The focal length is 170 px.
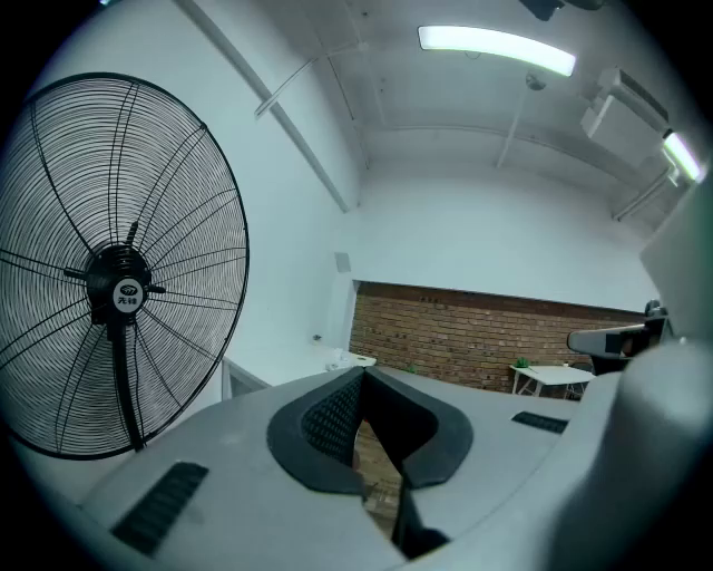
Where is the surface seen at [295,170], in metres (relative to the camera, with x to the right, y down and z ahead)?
(-0.423, -0.780, 0.956)

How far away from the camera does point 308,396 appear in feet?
0.230

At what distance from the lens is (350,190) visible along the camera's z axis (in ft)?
5.233

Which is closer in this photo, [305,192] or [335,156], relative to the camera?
[305,192]

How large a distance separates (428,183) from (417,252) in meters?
0.886

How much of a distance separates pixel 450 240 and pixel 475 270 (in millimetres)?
370

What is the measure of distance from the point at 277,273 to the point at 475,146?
2.375 meters

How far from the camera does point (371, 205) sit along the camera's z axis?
5.905ft

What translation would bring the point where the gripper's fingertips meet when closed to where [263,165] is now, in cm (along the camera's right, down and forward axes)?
(-52.4, -70.7, 61.1)

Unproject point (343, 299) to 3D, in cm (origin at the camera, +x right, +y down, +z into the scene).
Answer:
(-15.0, 12.9, 163.1)

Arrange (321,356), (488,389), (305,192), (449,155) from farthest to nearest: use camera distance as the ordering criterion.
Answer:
(449,155) → (488,389) → (305,192) → (321,356)

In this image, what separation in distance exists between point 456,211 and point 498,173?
2.897 feet

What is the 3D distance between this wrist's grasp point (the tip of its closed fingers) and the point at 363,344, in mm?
1663

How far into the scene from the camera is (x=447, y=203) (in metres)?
1.558

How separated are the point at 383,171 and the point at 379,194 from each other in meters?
0.399

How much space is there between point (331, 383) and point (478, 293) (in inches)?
70.70

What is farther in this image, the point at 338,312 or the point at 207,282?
the point at 338,312

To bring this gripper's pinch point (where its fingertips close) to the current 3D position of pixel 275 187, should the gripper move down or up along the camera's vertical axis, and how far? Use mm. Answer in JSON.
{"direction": "up", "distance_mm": 628}

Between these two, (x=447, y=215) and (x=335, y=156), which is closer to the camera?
(x=335, y=156)

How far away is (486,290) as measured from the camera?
131.3cm

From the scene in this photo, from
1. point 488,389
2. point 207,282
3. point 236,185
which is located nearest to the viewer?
point 236,185

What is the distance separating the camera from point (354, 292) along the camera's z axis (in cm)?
178.3

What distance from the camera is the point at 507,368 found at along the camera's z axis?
1.199 m

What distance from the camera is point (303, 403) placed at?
2.52 inches

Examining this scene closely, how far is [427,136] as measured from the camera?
1.431 m

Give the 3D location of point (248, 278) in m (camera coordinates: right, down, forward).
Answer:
(-0.559, -0.041, 0.766)

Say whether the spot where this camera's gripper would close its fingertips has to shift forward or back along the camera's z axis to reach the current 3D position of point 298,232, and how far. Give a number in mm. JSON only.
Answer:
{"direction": "forward", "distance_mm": 979}
